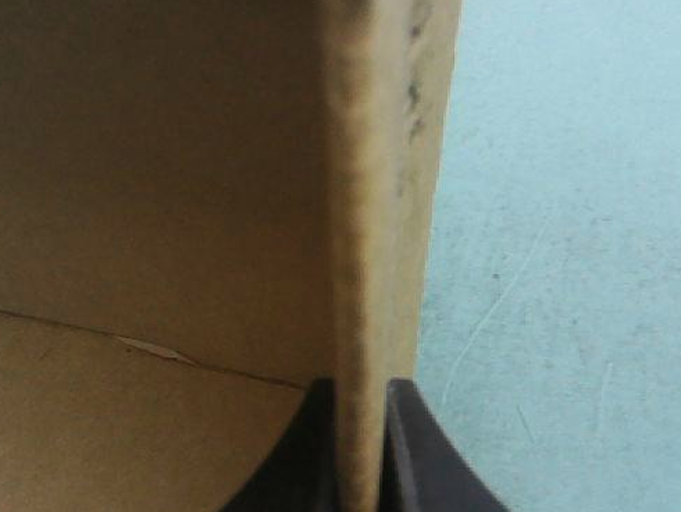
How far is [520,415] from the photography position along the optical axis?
0.726 feet

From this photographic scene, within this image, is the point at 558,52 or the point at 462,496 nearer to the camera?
the point at 462,496

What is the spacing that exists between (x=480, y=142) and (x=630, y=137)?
6.5 cm

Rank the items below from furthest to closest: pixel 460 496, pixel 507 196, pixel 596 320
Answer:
1. pixel 507 196
2. pixel 596 320
3. pixel 460 496

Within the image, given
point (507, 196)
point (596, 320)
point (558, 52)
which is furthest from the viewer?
point (558, 52)

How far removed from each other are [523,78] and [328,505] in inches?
10.99

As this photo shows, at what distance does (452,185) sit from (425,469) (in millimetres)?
204

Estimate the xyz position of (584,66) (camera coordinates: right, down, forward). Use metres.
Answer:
(0.116, -0.090, 0.325)

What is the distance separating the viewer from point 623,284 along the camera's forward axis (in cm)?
25.0

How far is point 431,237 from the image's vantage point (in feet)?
0.871

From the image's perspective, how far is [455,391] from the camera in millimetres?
227

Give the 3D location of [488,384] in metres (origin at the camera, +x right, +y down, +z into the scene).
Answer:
(0.049, 0.043, 0.228)

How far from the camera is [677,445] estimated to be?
214mm

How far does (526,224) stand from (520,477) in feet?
0.330

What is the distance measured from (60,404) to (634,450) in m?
0.188

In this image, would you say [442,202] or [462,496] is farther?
[442,202]

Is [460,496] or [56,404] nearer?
[460,496]

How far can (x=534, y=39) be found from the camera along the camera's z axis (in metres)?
0.338

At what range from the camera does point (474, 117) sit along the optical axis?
0.306 metres

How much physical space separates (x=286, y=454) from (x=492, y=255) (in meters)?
0.181

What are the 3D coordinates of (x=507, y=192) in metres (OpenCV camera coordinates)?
(0.068, -0.026, 0.278)

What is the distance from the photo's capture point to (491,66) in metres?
0.326

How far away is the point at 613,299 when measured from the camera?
246 mm
